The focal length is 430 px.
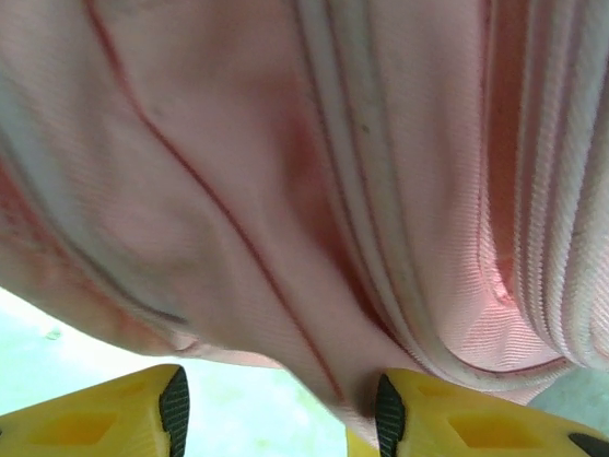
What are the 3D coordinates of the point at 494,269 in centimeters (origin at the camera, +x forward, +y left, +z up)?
(8.6, -3.7, -0.8)

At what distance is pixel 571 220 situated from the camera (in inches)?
2.78

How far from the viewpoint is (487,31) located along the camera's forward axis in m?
0.066

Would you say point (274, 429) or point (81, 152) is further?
point (274, 429)

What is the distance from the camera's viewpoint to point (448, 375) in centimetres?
9.5

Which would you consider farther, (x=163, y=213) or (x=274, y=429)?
(x=274, y=429)

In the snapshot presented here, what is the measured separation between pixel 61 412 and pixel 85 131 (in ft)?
0.151

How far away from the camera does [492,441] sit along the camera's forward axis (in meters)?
0.074

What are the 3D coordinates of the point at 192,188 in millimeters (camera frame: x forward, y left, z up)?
(72, 19, 7)

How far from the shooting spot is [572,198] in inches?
2.70

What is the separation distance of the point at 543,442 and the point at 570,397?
377 millimetres

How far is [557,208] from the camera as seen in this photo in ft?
0.232

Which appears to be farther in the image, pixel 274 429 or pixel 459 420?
pixel 274 429

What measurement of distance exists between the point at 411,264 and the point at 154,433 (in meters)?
0.054

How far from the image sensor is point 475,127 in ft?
0.239

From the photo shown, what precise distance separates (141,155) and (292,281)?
0.034m

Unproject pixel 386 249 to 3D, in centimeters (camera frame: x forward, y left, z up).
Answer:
(7.9, -1.5, -0.4)

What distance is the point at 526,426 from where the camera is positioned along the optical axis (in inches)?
2.67

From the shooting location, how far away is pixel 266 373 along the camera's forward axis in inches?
7.65

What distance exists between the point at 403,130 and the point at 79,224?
0.054 meters
